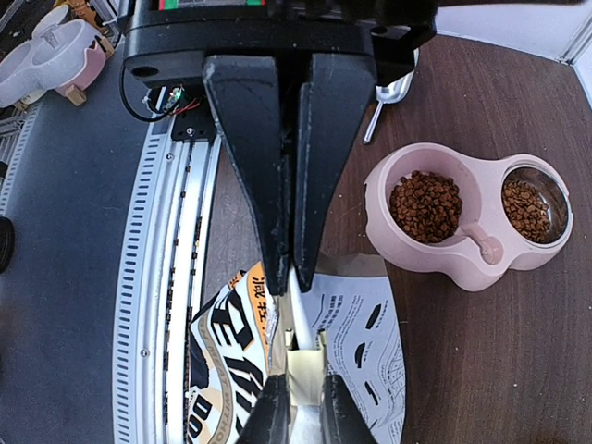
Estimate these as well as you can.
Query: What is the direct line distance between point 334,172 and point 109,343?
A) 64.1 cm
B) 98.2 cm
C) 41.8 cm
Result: C
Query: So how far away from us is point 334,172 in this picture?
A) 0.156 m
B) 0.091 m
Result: B
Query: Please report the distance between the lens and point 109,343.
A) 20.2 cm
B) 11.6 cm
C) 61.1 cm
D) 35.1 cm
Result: D
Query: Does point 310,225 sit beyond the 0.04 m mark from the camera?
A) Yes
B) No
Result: A
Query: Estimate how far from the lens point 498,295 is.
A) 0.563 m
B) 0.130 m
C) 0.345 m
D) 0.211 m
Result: C
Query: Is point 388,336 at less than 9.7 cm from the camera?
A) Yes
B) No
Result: B
